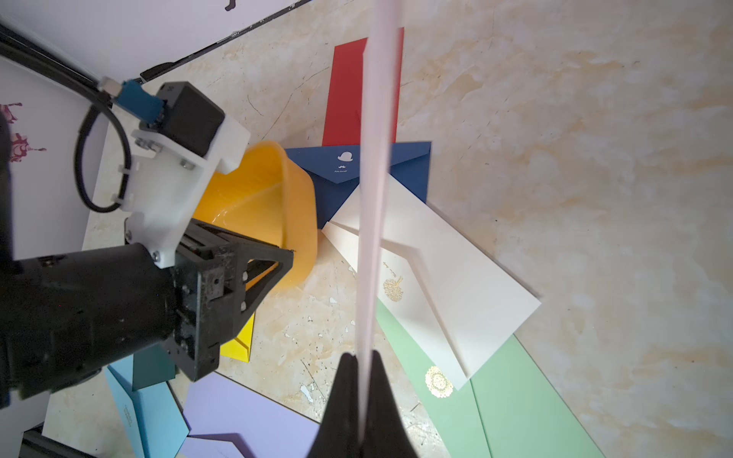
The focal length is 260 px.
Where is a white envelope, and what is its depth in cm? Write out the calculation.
Location: (477, 302)
Edges: (394, 314), (465, 239)
Size in pixels = √((465 - 394)² + (314 - 239)²) = 103 px
Actual size ≈ 10.9 cm
Distance = focal length · actual size / size in pixels = 260 · 10.9 / 103 = 27.5 cm
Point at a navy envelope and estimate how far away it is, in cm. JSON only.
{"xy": [329, 164], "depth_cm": 35.4}
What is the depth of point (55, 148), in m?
0.601
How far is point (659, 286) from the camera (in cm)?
21.3
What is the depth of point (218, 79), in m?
0.506
